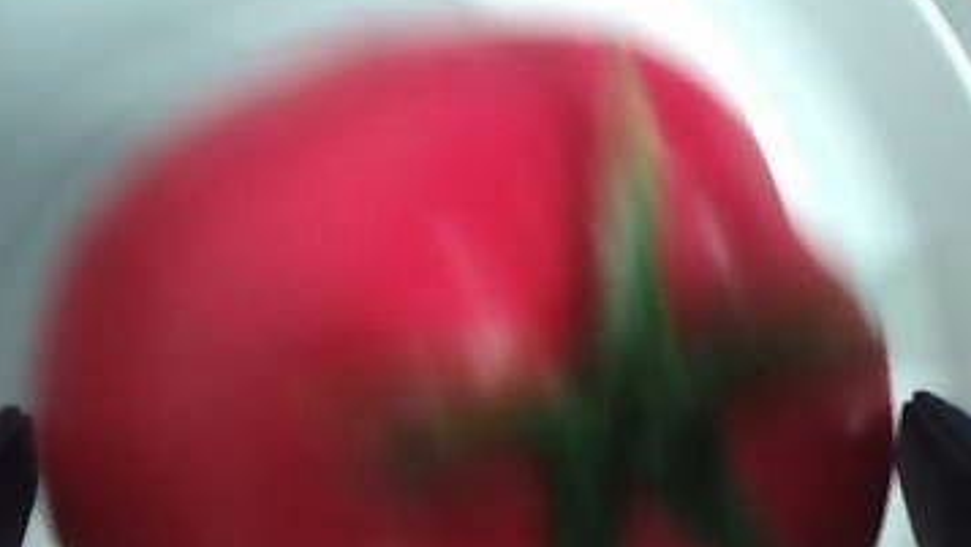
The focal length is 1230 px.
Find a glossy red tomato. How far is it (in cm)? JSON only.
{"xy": [346, 273], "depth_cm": 10.6}
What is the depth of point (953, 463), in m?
0.11
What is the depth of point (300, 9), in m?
0.17
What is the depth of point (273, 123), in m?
0.12
